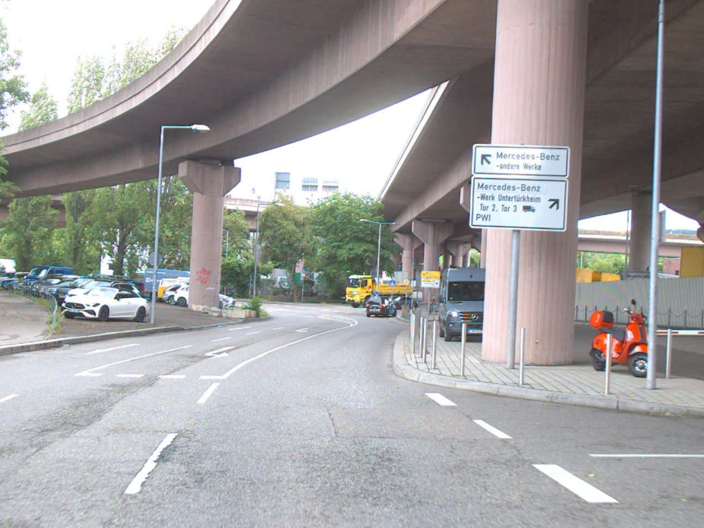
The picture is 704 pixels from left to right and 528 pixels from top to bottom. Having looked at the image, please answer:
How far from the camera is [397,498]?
683 cm

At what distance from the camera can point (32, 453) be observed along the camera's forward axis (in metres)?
8.41

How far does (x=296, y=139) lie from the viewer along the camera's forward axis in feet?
160

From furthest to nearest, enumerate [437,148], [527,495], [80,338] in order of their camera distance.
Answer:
[437,148] > [80,338] > [527,495]

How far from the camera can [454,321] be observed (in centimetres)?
3101

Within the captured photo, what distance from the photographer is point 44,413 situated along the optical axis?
441 inches

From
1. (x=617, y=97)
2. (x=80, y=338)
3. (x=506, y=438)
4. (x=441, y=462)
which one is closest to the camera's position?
(x=441, y=462)

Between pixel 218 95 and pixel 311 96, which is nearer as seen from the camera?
pixel 311 96

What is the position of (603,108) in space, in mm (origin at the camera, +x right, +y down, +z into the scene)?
(10811, -6360, 38889)

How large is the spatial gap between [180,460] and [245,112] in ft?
134

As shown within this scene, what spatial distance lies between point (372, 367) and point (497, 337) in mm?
2831

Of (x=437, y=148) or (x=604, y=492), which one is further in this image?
(x=437, y=148)

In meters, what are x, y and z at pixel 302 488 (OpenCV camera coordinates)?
(-0.40, 1.74, 7.18)

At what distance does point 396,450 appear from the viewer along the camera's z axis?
901 centimetres

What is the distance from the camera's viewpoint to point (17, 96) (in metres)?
33.7

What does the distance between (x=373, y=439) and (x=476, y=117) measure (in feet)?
155

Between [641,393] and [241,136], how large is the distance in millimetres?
36512

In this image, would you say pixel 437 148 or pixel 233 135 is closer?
pixel 233 135

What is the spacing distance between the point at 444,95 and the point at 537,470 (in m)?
42.9

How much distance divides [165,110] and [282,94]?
13.1 meters

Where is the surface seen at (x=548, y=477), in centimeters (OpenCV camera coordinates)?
(171, 177, 777)

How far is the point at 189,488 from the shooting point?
282 inches

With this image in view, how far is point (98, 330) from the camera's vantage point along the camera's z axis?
31.2m
